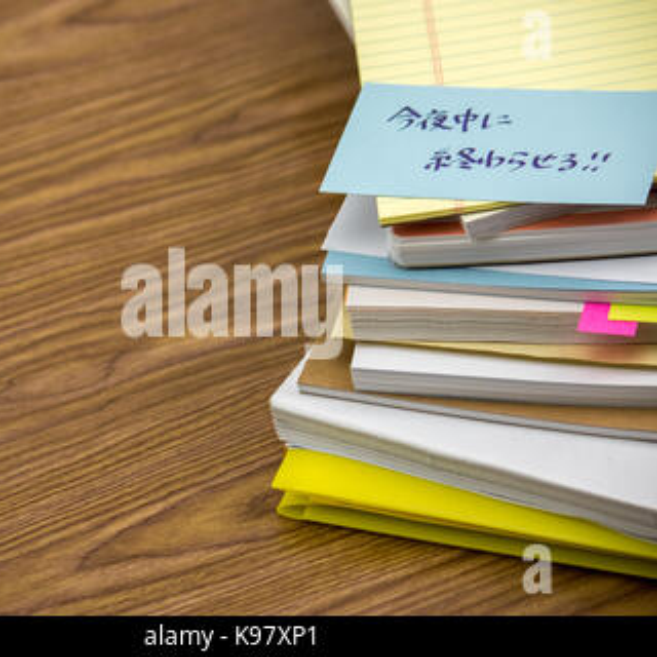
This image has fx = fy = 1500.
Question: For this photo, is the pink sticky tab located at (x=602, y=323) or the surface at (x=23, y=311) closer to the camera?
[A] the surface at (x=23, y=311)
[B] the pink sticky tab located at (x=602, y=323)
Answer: B

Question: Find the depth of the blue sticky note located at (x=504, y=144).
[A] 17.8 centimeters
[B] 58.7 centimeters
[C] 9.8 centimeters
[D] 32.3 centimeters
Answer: B

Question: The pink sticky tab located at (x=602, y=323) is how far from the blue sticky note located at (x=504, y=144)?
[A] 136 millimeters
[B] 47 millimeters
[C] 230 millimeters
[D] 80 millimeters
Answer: D

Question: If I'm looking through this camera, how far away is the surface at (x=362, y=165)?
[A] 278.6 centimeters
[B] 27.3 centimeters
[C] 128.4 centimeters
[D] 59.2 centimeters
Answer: D

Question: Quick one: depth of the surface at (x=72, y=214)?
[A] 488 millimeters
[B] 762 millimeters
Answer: B

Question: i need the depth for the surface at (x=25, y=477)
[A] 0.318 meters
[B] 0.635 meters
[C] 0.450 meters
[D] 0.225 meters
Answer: B

